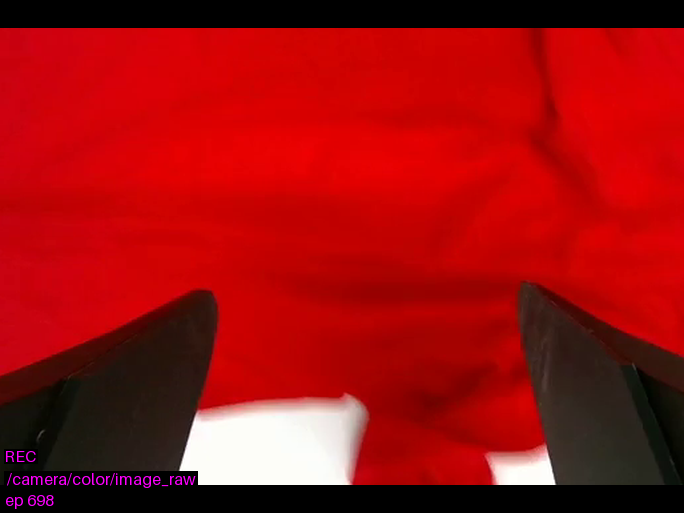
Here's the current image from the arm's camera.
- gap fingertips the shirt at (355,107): 14.8 cm
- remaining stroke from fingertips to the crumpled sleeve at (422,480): 0.9 cm
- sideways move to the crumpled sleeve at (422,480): Right 2.9 cm
